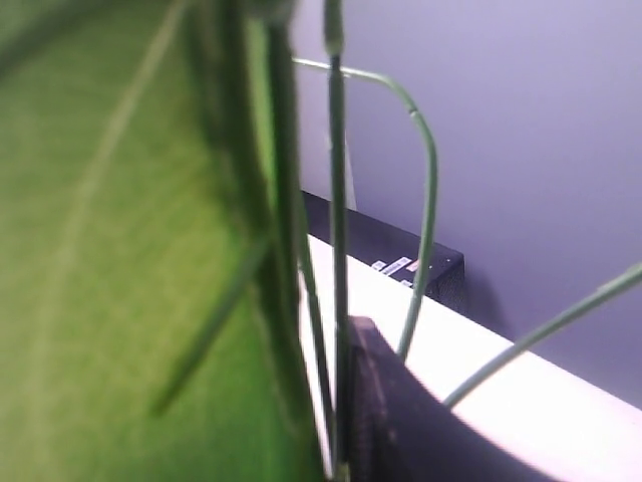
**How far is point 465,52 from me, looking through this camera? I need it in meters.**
approx. 0.664 metres

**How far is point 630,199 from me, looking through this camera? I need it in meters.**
approx. 0.564 metres

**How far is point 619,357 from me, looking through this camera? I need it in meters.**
approx. 0.661 metres

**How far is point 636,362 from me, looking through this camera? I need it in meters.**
approx. 0.643 metres

